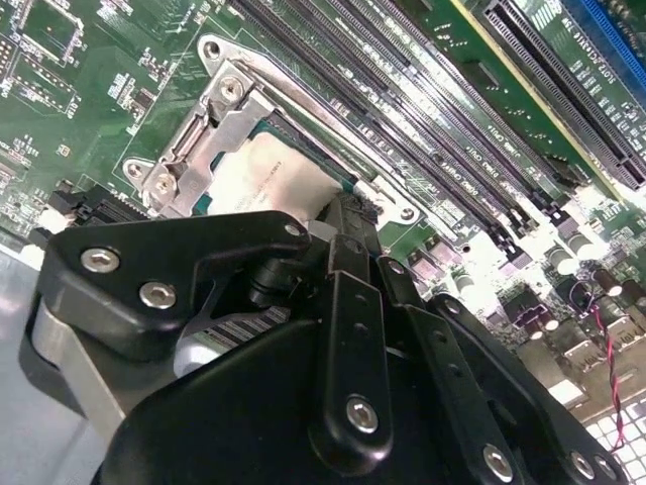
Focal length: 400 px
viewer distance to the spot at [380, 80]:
5in.
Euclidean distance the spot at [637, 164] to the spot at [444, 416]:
5in.
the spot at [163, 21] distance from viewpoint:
5in.
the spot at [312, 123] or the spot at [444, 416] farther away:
The spot at [312, 123].
